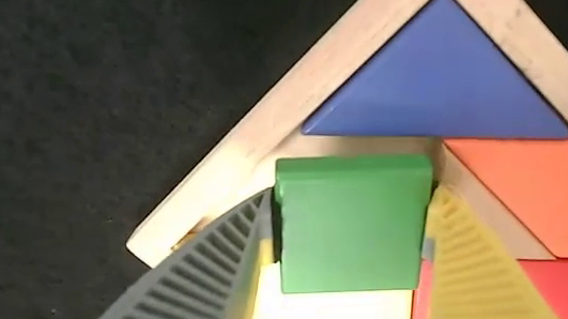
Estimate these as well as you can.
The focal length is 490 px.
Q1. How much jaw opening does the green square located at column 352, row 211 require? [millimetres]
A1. 34 millimetres

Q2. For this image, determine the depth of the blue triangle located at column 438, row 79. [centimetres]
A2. 11.5 centimetres

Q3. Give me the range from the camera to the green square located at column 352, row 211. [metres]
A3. 0.114 metres

